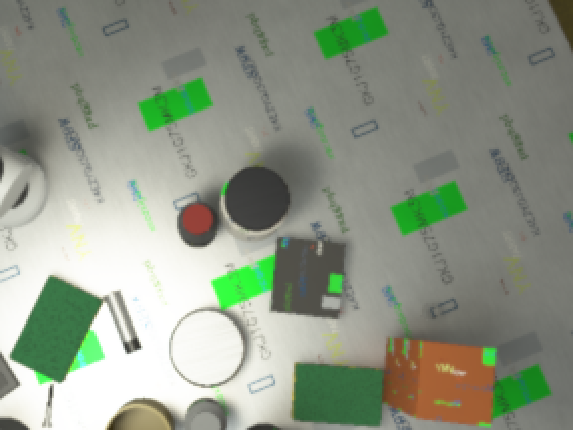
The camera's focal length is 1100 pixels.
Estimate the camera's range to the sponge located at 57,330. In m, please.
About 1.19 m.
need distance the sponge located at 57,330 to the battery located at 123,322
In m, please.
It's about 0.07 m.
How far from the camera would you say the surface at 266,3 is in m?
Approximately 1.27 m.
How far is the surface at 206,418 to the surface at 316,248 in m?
I'd say 0.23 m.
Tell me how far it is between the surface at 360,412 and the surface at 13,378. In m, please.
Straight line: 0.38 m.
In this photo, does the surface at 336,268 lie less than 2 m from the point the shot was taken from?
Yes
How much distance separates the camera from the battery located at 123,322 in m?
The depth is 1.20 m.
